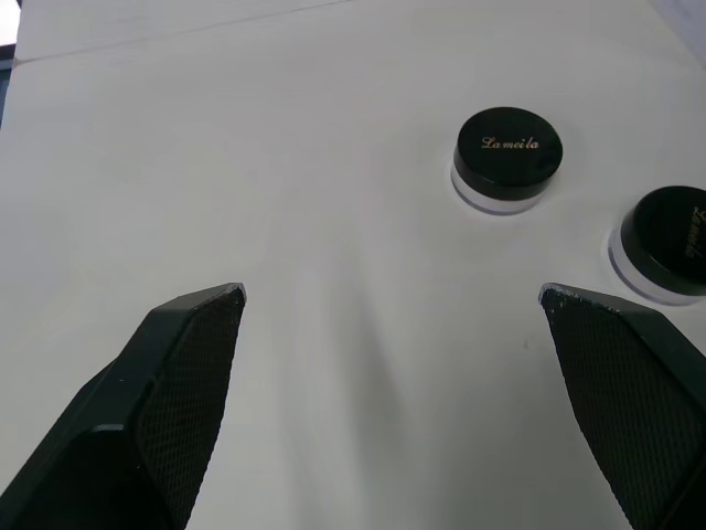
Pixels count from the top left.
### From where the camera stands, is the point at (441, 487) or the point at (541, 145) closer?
The point at (441, 487)

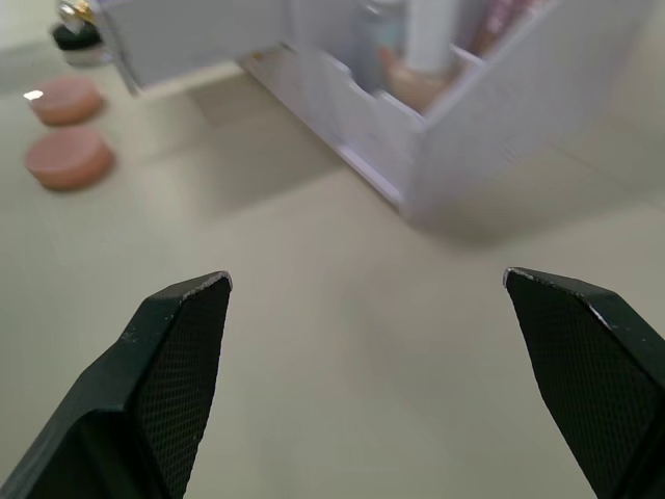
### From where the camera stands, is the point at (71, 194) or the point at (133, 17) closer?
The point at (133, 17)

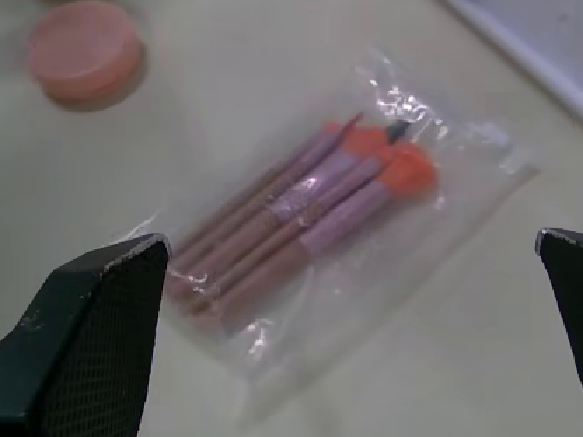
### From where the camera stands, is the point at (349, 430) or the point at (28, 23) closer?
The point at (349, 430)

